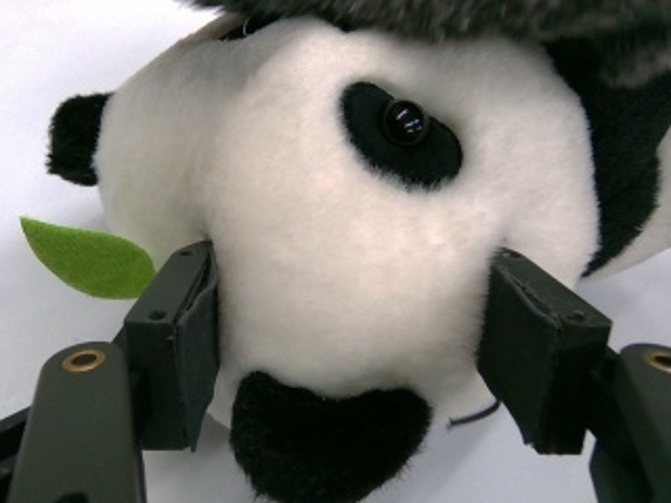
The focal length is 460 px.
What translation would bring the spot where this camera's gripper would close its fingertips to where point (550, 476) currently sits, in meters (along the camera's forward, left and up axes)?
(0.053, -0.075, -0.073)

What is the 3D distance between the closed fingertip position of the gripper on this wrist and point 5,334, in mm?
106

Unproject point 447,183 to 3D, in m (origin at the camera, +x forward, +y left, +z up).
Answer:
(0.082, -0.020, 0.012)

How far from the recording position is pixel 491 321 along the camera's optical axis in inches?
3.24

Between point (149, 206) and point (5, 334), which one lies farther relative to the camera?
point (5, 334)

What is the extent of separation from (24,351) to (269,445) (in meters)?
0.102

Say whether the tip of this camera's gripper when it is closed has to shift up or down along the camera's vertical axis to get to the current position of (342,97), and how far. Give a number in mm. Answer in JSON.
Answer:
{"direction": "up", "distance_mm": 35}

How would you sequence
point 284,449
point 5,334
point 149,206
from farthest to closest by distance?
1. point 5,334
2. point 149,206
3. point 284,449

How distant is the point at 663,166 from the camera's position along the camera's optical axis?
0.113 meters

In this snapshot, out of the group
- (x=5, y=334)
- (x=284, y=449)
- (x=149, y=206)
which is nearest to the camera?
(x=284, y=449)

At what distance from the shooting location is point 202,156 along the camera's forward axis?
8.2 cm

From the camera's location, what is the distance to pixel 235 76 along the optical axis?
0.267 feet

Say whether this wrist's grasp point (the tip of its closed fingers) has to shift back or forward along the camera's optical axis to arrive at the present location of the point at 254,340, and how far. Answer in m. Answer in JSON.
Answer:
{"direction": "back", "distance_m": 0.035}

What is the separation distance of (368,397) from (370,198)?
34mm

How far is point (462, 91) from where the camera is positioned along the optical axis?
3.41 inches

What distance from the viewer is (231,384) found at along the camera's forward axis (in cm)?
8.4

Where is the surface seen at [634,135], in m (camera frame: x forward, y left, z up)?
(0.109, -0.068, 0.027)

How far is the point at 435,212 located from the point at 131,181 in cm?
6.3

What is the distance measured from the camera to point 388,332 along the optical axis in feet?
0.256

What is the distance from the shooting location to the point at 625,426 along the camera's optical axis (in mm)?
59

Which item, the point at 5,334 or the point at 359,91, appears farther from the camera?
the point at 5,334

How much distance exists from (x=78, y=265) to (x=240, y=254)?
48 millimetres

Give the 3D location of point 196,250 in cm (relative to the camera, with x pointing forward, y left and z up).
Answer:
(8.4, 2.6, 0.0)

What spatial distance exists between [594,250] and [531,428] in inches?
1.86

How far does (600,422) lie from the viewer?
0.211 feet

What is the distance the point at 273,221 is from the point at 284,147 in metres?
0.012
